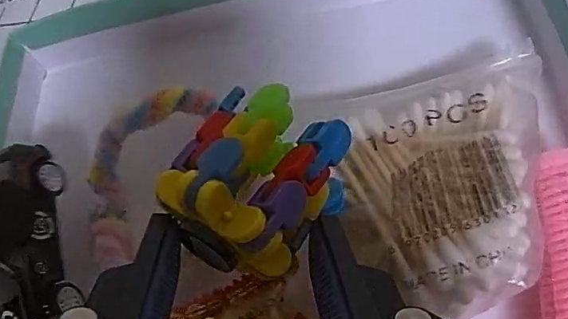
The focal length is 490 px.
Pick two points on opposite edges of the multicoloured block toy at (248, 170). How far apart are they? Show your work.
Actual size: about 3.6 cm
Edges: (198, 129), (311, 221)
Apparent size = sqrt((311 - 198)^2 + (221 - 129)^2) = 146 px
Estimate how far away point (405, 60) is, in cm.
17.8
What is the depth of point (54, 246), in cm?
14.8
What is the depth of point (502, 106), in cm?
12.3
